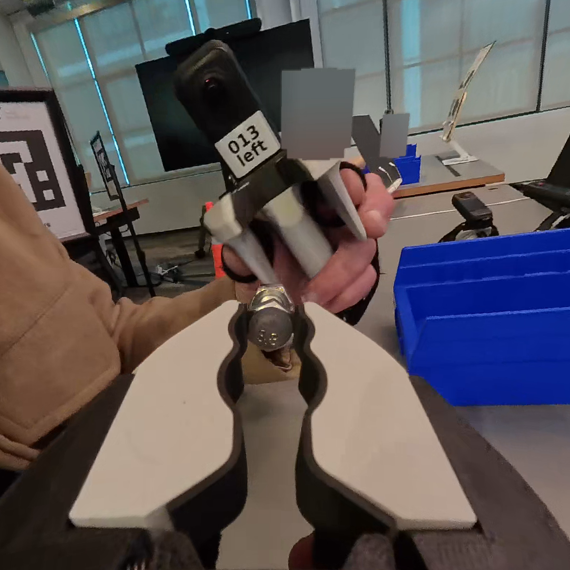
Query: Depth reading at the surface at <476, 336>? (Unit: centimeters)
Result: 32cm
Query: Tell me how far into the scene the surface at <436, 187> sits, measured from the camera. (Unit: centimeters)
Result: 183cm
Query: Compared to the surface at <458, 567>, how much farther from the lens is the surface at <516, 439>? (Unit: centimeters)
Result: 26cm
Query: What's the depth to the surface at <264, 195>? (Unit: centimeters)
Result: 25cm
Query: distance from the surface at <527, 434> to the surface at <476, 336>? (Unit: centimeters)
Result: 9cm
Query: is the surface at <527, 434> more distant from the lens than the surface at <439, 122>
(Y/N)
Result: N
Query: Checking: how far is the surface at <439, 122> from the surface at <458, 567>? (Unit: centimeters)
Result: 533cm
